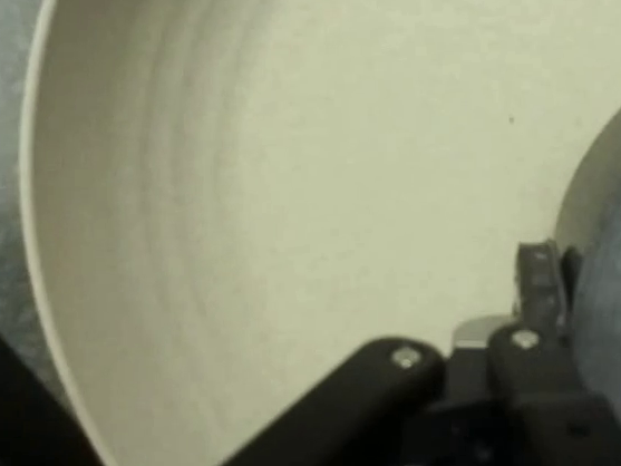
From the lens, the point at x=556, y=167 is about 200 millimetres away.
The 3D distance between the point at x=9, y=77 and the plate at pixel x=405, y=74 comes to 106 millimetres.
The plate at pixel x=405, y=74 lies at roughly 201 millimetres from the camera.
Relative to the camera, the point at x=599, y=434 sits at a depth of 93 millimetres.
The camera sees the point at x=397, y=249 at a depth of 211 millimetres.
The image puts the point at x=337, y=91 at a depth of 203 millimetres.
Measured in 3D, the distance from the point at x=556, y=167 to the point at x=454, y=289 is 41 millimetres.
